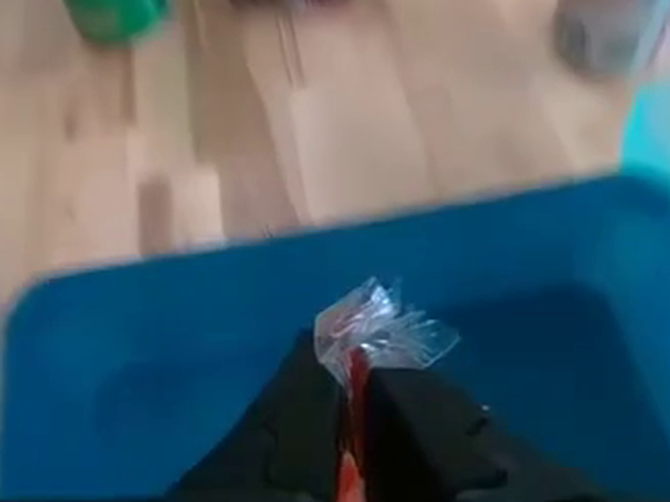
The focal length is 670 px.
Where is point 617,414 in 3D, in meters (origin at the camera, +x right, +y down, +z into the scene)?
(0.113, 0.066, 0.275)

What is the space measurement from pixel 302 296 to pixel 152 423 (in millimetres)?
84

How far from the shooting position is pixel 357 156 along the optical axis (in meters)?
0.354

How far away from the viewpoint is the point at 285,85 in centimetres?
38.4

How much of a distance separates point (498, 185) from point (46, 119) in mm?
259

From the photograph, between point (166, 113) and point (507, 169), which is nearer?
point (507, 169)

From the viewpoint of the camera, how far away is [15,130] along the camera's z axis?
37.8 cm

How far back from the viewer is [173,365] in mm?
294

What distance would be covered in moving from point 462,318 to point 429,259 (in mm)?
41

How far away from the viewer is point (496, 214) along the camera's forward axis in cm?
26.1

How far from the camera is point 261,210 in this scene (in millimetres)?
339

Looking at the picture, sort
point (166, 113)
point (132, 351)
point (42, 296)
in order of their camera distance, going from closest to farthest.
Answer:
point (42, 296) → point (132, 351) → point (166, 113)

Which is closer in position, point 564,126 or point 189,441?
point 189,441

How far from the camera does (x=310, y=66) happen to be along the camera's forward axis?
15.34 inches

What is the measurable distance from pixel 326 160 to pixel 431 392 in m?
0.278

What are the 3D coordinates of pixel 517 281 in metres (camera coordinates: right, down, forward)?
(0.081, 0.014, 0.302)

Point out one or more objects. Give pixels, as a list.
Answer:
- red wrapped candy (380, 332)

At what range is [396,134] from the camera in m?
0.361
